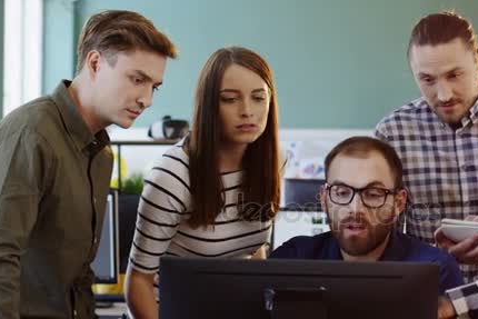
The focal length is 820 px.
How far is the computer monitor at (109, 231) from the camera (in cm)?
285.7
